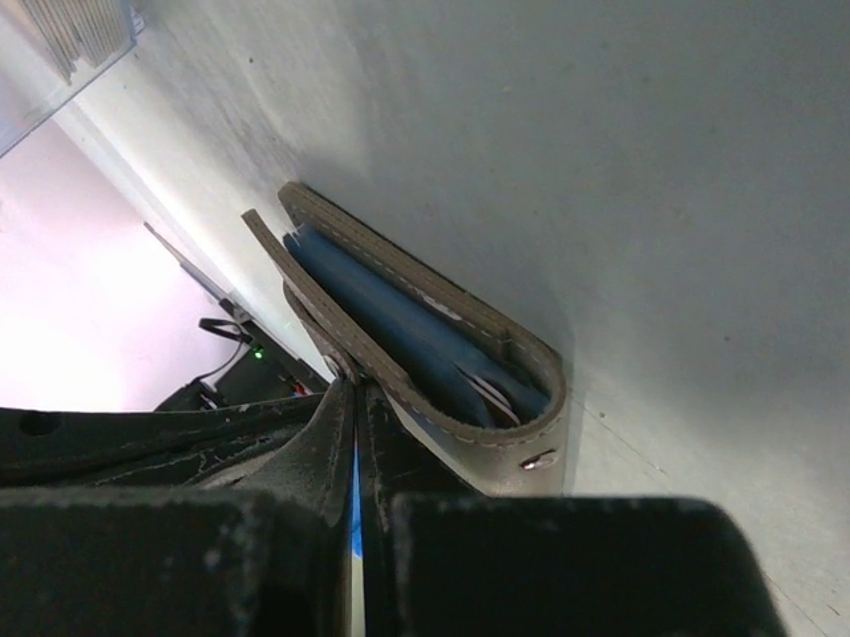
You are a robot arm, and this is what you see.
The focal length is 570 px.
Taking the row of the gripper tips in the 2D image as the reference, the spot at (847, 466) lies below it.
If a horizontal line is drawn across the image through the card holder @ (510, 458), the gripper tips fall above it.
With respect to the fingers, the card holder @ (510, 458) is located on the right.
